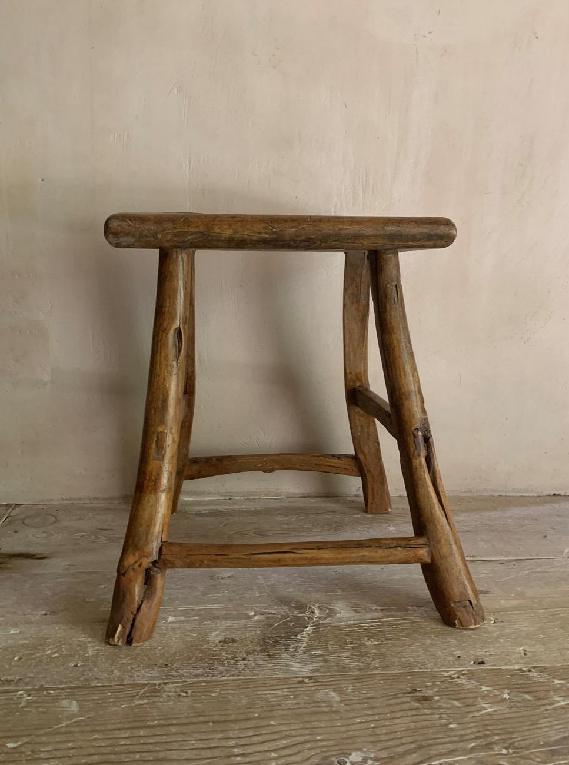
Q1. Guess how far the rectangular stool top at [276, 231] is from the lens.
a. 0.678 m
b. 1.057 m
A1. b

